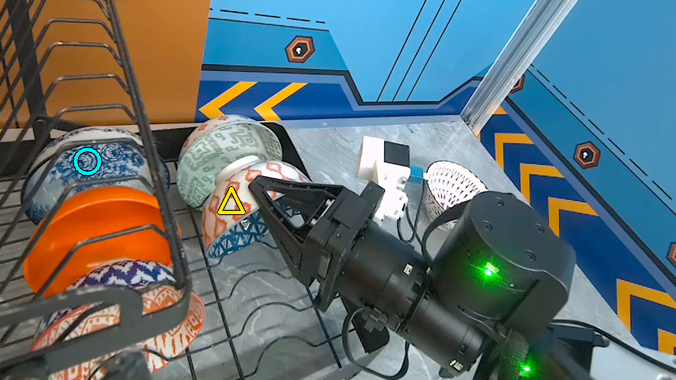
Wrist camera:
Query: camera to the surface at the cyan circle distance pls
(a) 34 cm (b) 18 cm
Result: (a)
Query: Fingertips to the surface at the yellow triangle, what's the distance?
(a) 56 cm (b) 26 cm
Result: (b)
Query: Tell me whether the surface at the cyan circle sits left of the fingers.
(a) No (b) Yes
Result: (b)
